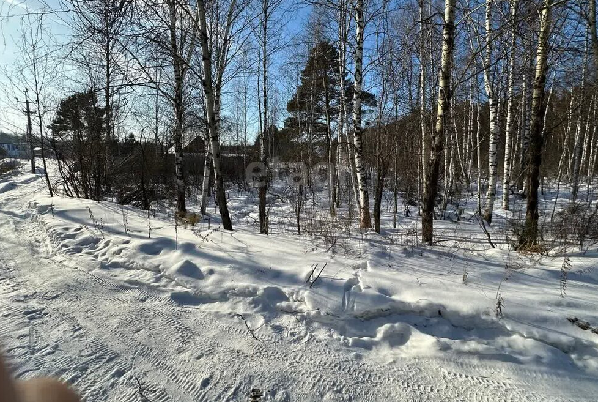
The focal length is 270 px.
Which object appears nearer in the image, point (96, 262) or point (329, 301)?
point (329, 301)

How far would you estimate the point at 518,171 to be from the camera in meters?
14.4

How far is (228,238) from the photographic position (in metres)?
5.05

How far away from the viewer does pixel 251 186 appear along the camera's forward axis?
73.1 ft

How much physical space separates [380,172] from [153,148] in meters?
17.6

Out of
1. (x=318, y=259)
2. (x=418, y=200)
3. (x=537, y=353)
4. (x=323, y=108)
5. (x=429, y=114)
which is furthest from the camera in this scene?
(x=323, y=108)

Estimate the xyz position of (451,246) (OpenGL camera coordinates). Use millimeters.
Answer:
(2798, -841, -5040)

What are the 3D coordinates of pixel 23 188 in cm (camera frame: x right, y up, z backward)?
(-1392, 62, -1365)

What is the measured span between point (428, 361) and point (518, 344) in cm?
85

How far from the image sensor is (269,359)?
228 centimetres

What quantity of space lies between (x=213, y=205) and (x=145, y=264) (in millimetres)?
11643

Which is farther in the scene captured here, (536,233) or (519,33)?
(536,233)

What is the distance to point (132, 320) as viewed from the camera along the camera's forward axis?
2.68 metres

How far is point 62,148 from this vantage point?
11.1 m

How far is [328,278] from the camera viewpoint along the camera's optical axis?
333 cm

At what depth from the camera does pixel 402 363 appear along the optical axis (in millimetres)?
2280

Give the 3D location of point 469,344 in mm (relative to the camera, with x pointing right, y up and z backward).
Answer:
(1501, -1262, -2428)

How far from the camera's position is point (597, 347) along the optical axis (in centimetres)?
236

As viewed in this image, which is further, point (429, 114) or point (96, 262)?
point (429, 114)

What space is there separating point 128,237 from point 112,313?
2.30 m

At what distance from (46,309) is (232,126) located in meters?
21.1

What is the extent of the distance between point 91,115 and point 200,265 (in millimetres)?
12366

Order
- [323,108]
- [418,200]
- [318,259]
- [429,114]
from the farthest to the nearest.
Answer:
[323,108]
[418,200]
[429,114]
[318,259]
